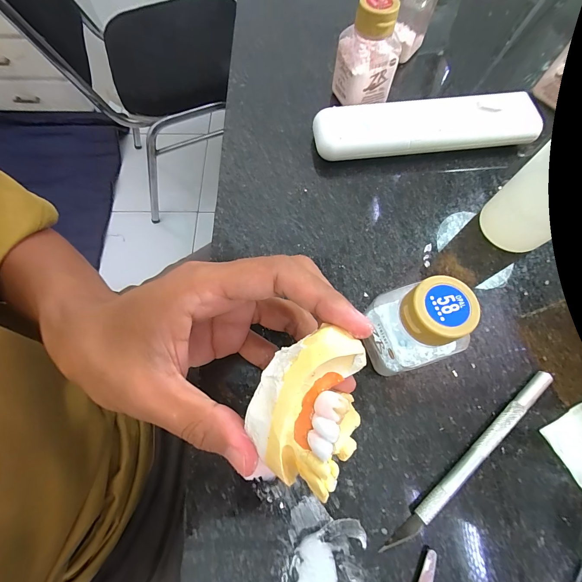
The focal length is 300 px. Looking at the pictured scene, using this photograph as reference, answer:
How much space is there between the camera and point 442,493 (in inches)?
6.26

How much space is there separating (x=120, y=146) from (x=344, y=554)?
1590 mm

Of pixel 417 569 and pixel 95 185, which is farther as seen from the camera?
pixel 95 185

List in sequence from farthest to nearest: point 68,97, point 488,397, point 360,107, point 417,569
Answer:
point 68,97, point 360,107, point 488,397, point 417,569

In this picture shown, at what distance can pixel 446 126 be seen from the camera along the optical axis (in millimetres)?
234

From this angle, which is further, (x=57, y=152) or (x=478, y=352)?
(x=57, y=152)

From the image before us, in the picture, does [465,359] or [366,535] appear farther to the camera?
[465,359]

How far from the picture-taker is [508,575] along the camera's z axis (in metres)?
0.152

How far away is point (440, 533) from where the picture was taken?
0.158 metres

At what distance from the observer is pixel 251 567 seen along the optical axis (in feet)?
0.500

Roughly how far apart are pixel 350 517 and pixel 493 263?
19.1 cm

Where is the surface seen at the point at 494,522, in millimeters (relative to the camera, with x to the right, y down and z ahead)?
(110, 125, 161)

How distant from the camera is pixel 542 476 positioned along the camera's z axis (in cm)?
16.8

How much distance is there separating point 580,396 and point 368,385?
13.0 cm

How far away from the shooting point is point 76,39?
0.800m

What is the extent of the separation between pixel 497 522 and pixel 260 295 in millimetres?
179

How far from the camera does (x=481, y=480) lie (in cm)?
16.7

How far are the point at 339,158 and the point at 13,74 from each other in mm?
1545

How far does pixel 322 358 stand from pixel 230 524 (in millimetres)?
119

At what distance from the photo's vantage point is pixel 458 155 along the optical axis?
250 millimetres

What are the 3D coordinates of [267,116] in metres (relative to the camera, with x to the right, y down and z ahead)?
(-0.021, -0.158, 0.267)

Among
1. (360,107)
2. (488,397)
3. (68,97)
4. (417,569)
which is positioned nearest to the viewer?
(417,569)

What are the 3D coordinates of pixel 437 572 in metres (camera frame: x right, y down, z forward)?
(0.075, 0.144, 0.152)
